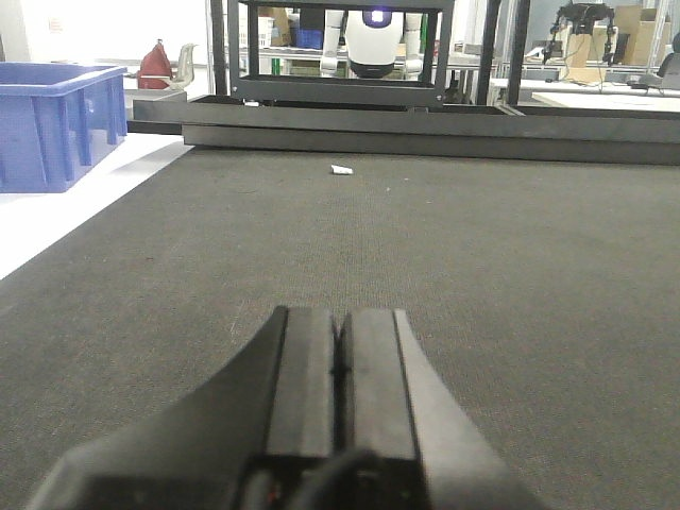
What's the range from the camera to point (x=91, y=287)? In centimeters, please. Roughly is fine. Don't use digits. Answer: forty-six centimetres
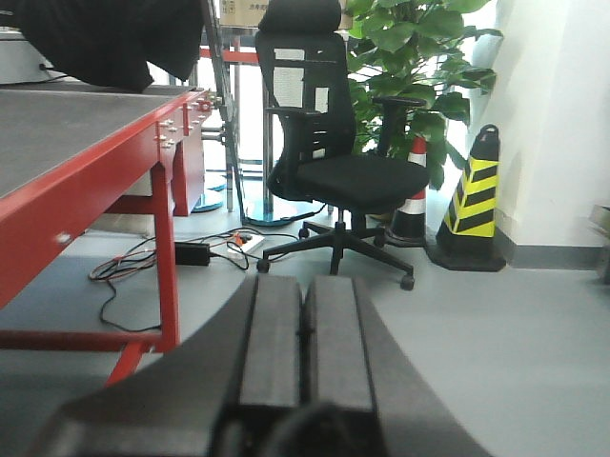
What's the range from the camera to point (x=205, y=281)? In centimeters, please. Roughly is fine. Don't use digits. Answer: one hundred ninety centimetres
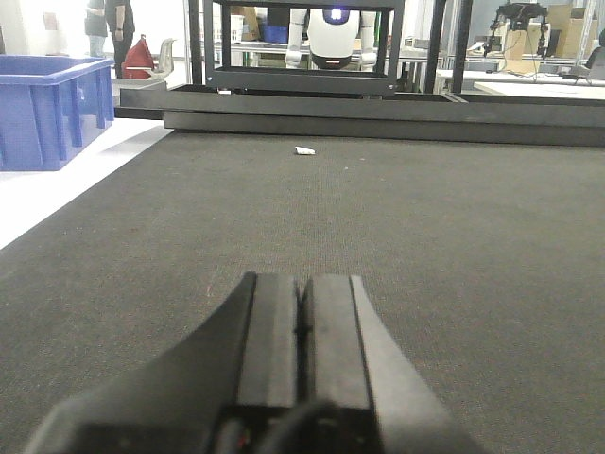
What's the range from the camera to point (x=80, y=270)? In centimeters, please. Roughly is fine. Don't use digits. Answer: forty-three centimetres
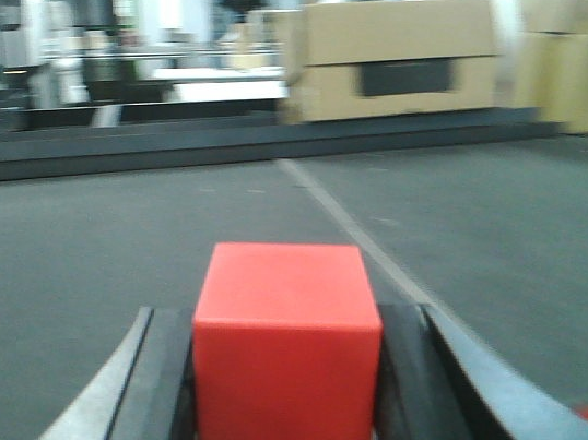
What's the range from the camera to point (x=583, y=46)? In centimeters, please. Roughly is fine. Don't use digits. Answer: one hundred thirty-two centimetres
